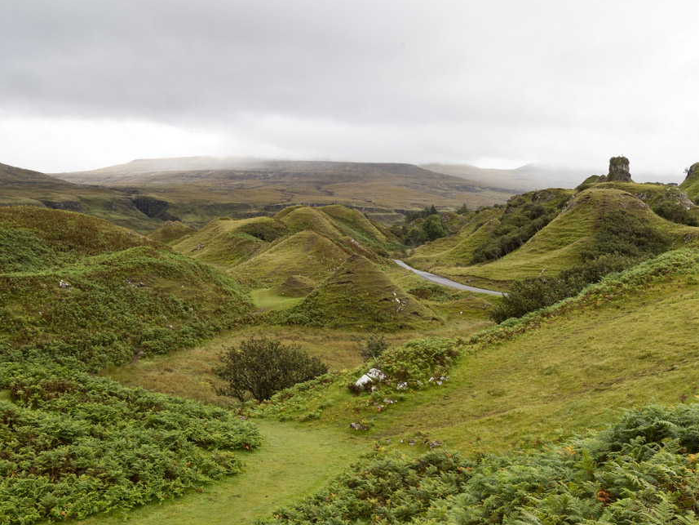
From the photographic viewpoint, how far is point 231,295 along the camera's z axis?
178 ft

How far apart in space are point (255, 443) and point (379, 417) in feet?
19.4

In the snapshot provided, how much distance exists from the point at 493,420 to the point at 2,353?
32.8 m

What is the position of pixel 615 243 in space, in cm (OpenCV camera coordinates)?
(4251, -285, 7229)

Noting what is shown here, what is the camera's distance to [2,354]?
1105 inches

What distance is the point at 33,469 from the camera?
1193 cm

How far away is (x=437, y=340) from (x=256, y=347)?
11571 millimetres

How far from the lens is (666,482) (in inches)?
273

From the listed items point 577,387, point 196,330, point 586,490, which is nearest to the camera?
point 586,490

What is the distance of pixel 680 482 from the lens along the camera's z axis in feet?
21.8

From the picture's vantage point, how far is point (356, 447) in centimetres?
1714

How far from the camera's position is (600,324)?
2438cm

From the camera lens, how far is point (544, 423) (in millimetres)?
14793

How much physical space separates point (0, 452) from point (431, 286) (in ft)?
200

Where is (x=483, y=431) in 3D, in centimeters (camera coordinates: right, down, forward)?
(475, 613, 1556)

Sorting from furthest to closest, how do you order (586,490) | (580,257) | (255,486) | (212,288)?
(580,257) > (212,288) > (255,486) > (586,490)

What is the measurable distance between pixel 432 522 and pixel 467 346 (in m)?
17.5

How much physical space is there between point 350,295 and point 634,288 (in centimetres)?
3118

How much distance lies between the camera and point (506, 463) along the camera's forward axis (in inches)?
457

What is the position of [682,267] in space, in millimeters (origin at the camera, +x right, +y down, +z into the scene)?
(21560, 398, 29620)

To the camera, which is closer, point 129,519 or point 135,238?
point 129,519

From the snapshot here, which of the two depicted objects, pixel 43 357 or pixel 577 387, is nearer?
pixel 577 387

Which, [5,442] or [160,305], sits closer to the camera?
[5,442]
